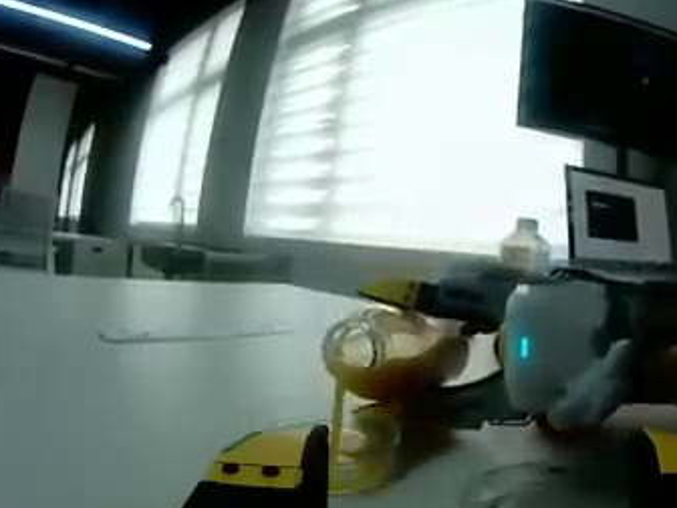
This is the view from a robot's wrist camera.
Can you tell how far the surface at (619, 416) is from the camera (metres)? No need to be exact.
Approximately 0.3 meters

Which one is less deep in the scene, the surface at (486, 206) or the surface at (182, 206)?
The surface at (486, 206)

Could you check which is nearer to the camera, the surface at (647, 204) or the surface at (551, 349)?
The surface at (551, 349)

